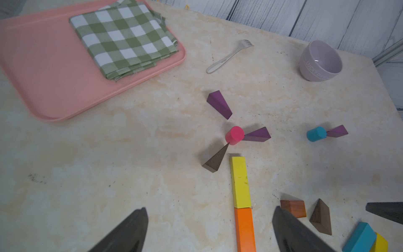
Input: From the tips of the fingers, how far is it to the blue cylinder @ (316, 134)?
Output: 36.3 centimeters
